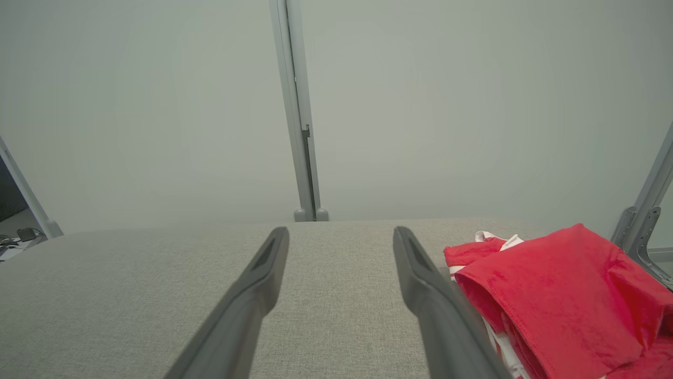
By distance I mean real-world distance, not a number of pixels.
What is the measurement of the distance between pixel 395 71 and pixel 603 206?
0.769 m

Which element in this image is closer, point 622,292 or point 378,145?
point 622,292

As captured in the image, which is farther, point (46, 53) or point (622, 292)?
point (46, 53)

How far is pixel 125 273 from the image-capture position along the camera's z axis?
0.393 m

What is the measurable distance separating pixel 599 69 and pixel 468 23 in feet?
1.163

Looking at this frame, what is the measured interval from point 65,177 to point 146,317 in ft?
3.055

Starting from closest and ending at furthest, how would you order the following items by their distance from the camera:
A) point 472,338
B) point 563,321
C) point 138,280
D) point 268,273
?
1. point 472,338
2. point 268,273
3. point 563,321
4. point 138,280

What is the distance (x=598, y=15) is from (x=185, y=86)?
1044mm

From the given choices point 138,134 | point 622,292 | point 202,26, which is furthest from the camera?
point 138,134

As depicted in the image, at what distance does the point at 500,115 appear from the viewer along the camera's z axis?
0.677m

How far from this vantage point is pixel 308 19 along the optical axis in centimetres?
61.8

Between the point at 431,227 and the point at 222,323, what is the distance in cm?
46.1

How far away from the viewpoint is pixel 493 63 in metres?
0.625

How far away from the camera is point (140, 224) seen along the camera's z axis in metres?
0.935

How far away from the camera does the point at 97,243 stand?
506mm

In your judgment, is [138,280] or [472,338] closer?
[472,338]

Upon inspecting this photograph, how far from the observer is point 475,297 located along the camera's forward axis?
0.859 ft

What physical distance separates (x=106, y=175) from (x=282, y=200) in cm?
59.8

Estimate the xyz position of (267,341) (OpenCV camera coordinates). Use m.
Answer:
(-0.070, 0.137, 0.270)

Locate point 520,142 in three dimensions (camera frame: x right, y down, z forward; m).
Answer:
(0.519, -0.188, 0.705)

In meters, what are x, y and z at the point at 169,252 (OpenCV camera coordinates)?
(-0.282, 0.072, 0.441)

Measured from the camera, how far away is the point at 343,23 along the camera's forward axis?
0.616 metres

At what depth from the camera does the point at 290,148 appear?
774mm
